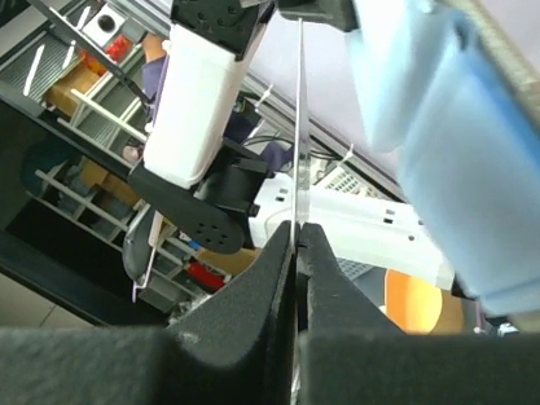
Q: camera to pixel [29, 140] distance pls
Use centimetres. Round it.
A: It's 467 centimetres away.
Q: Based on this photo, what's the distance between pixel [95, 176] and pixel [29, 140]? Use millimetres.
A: Best guess: 619 millimetres.
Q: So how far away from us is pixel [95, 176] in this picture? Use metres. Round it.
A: Around 4.61 metres.
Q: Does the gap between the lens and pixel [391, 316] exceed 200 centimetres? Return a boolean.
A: False
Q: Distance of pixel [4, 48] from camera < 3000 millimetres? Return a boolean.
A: False
